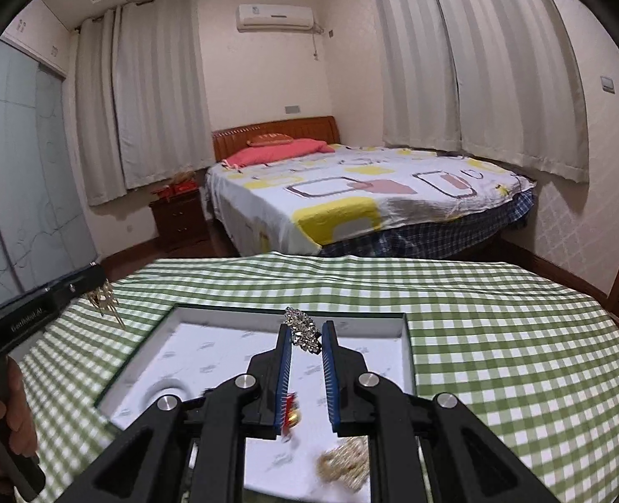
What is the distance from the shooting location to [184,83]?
70.39 inches

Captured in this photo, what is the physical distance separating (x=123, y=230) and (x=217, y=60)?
6.393ft

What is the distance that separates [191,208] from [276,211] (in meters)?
1.689

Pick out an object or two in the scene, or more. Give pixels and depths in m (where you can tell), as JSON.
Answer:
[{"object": "green tray", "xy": [409, 358], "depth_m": 0.221}, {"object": "red charm", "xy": [290, 412]}, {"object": "rhinestone brooch", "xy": [303, 326], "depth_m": 0.125}]

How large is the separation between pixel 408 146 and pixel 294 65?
159.8cm

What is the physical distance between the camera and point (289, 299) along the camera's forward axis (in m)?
0.376

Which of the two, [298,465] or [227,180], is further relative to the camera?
[227,180]

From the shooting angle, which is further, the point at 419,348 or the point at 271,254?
the point at 271,254

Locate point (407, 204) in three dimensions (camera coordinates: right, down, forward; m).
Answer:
(0.265, -0.131, 0.653)

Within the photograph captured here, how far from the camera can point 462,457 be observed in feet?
0.127

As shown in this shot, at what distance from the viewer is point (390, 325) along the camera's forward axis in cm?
28.1

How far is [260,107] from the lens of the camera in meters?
2.329

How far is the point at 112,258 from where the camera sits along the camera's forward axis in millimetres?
2021

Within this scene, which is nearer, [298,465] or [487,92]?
[298,465]

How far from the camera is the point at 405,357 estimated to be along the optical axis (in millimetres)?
240

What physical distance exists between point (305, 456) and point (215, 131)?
2.601m

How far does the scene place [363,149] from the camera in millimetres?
2176

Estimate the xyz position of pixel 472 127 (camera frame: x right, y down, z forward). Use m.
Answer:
(1.027, -0.802, 1.240)
